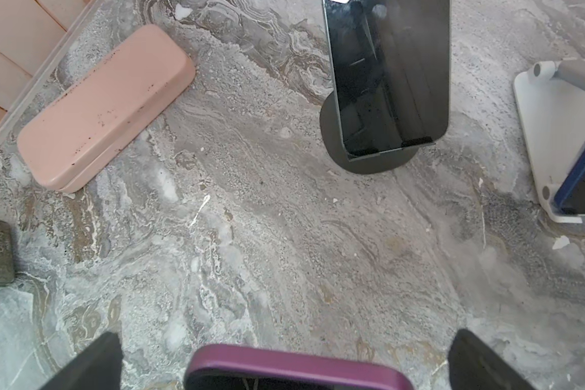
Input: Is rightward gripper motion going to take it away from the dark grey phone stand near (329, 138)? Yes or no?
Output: No
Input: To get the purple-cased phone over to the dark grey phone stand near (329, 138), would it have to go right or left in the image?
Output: right
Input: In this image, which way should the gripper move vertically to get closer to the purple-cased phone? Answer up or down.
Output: down
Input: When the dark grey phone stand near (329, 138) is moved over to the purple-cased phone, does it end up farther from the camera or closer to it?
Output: closer
